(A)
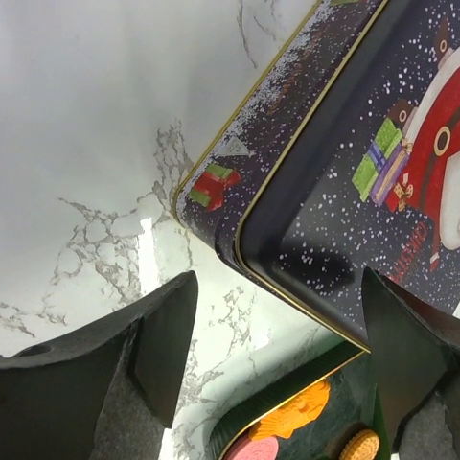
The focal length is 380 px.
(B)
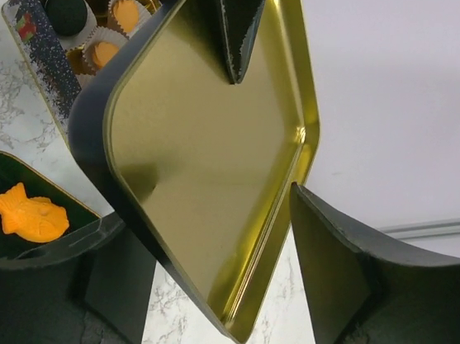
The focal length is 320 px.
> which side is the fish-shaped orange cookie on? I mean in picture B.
left
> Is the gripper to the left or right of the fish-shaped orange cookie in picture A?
left
